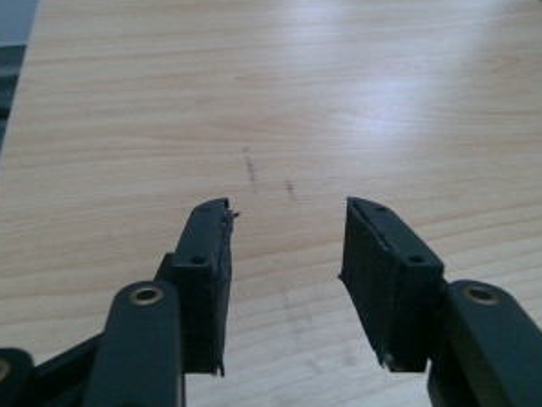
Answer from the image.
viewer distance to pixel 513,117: 304 mm
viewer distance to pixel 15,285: 180 mm
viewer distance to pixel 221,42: 340 mm
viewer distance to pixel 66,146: 242 mm
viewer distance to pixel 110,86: 286 mm
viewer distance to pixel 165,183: 230 mm
